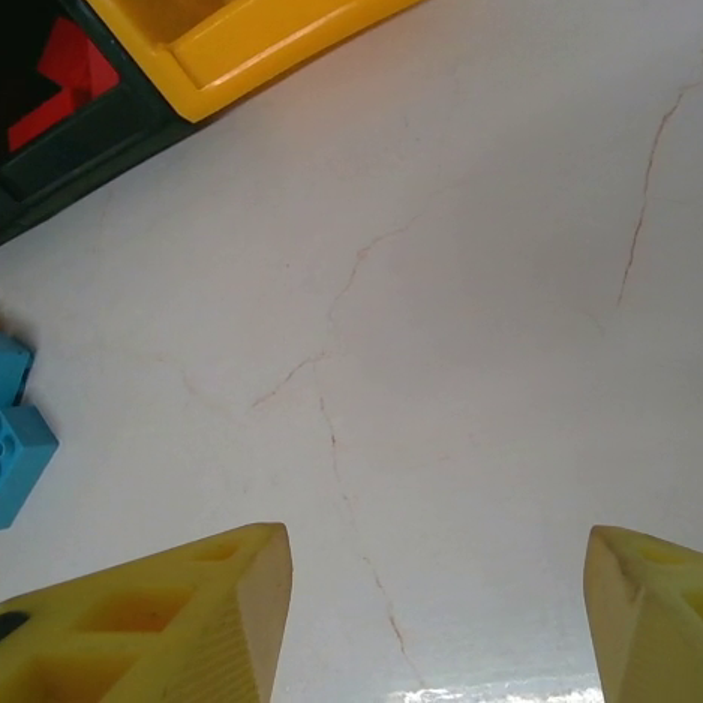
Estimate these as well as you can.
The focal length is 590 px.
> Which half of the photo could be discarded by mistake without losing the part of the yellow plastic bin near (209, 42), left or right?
Right
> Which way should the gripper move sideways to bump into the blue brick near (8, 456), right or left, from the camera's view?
Left
